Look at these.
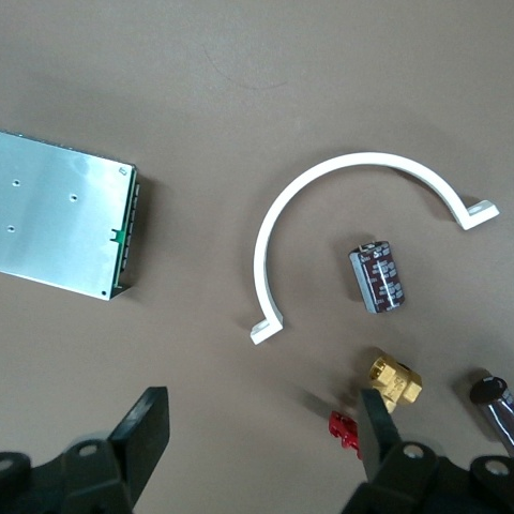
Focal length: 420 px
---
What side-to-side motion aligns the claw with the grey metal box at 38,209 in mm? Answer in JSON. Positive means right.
{"right_mm": -164}
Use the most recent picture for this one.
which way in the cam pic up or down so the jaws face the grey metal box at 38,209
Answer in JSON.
{"value": "up"}
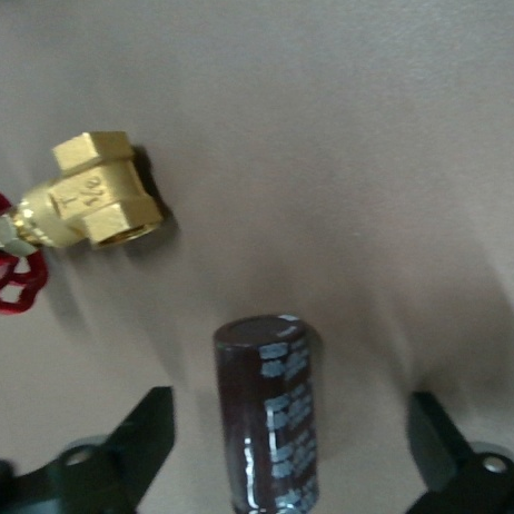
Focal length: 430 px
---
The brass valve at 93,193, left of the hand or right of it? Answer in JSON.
{"value": "left"}
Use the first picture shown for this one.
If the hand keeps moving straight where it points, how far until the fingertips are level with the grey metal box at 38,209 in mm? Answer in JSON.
{"value_mm": 130}
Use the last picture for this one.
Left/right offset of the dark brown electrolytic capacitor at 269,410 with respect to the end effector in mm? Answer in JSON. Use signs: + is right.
{"right_mm": -4}
